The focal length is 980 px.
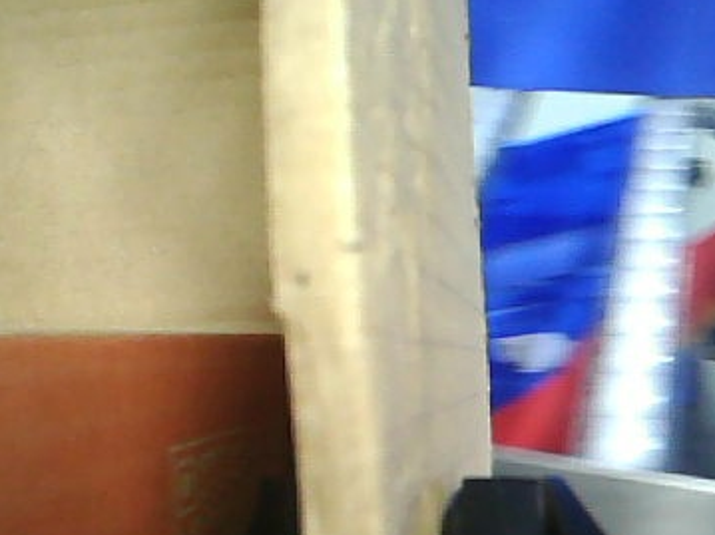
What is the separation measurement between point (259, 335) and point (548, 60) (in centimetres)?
66.4

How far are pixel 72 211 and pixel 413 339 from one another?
0.22 meters

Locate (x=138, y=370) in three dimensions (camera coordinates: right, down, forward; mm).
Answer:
(-26, 13, 121)

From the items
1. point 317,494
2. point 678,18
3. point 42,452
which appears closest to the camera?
point 317,494

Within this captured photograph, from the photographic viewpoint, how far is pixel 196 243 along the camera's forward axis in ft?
0.96

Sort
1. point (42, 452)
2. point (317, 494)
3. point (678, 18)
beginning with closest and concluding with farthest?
1. point (317, 494)
2. point (42, 452)
3. point (678, 18)

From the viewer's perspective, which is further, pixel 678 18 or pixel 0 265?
pixel 678 18

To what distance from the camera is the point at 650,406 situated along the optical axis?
47.2 cm

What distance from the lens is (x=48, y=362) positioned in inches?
4.08

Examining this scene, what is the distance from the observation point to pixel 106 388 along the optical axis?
0.12 meters

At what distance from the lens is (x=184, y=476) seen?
0.14 meters

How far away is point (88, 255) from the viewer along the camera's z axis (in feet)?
0.97

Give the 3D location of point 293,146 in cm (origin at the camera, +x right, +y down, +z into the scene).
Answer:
(-0.5, -1.0, 7.9)

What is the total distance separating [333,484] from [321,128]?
2.8 centimetres

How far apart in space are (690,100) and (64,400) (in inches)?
29.13

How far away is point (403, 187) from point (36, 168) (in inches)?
8.82

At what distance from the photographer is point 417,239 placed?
0.11 m

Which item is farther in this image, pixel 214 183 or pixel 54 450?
pixel 214 183

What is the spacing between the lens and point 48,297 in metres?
0.29

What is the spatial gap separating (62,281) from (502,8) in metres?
0.55

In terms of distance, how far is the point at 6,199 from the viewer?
0.30 m

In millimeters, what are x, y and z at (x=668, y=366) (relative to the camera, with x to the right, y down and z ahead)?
(163, 52, 512)
